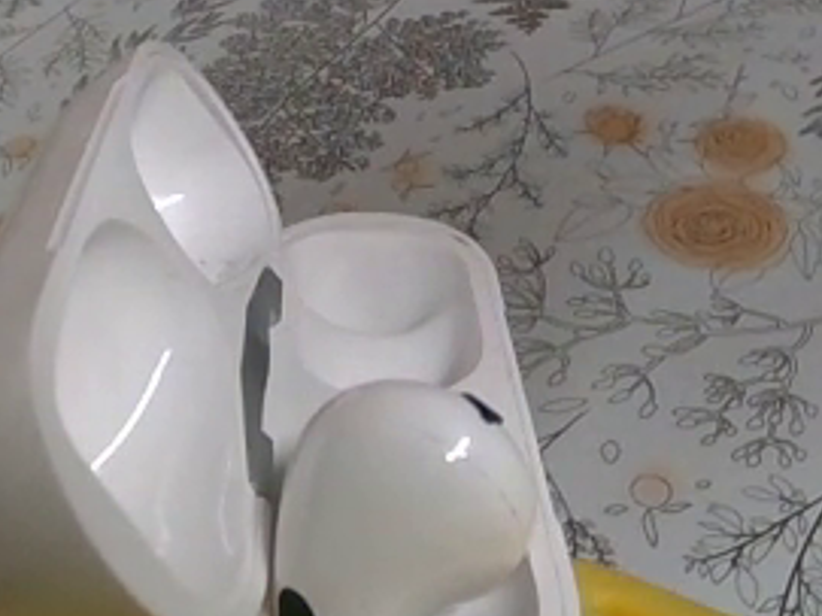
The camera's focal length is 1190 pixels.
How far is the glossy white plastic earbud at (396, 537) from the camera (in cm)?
7.0
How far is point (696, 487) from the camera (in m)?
0.260
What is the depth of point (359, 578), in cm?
6.6
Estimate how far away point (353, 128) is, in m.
0.384
